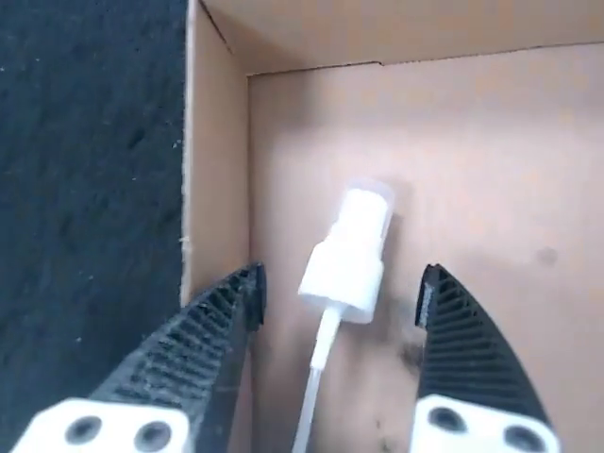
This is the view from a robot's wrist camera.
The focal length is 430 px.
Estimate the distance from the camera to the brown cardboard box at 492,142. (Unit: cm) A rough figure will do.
14 cm

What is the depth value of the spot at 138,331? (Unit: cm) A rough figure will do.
16 cm

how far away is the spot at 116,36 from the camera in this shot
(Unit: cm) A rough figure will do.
17 cm

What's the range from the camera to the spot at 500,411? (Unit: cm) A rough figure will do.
8 cm

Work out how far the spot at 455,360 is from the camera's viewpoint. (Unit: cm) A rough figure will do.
9 cm

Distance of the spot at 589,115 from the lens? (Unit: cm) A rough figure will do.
14 cm

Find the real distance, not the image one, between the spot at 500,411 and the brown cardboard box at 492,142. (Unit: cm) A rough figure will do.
9 cm

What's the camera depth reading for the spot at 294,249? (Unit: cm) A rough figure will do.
15 cm

